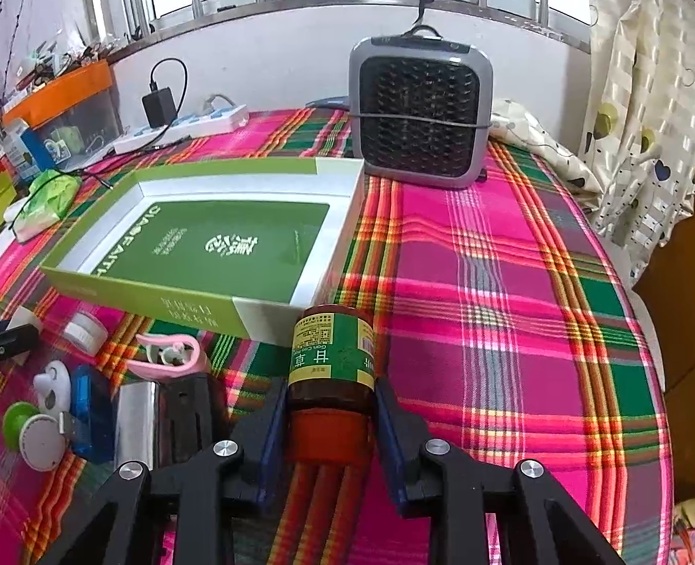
### Which is farther out, the point at x=507, y=463 or the point at x=411, y=481?
the point at x=507, y=463

### I'm trying to figure out if the point at x=160, y=482 or the point at x=65, y=292 is closer to the camera. Which?
the point at x=160, y=482

### Depth of the point at x=326, y=564 from the viewer (cm)? Round it.
about 9 centimetres

### how far is it the point at x=411, y=481 to the point at x=587, y=259
Use cm. Round it.
about 24 centimetres

